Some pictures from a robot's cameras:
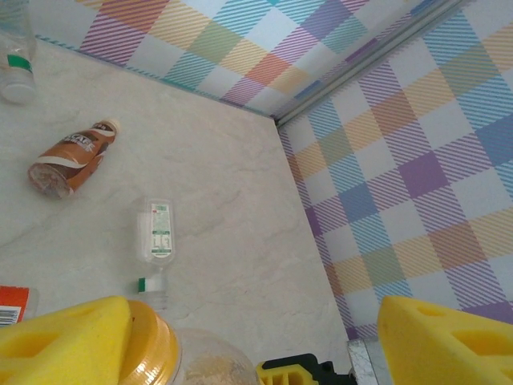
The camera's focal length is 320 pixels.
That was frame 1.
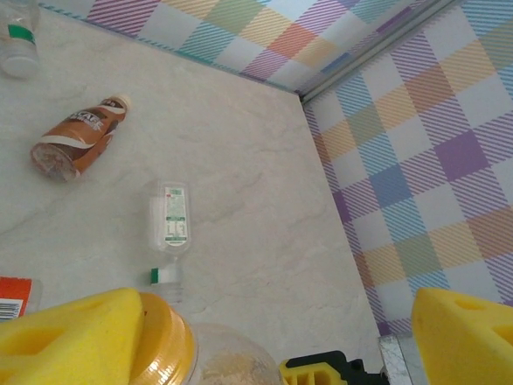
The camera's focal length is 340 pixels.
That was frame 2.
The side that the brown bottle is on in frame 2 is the left.
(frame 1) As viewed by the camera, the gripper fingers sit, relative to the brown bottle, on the right.
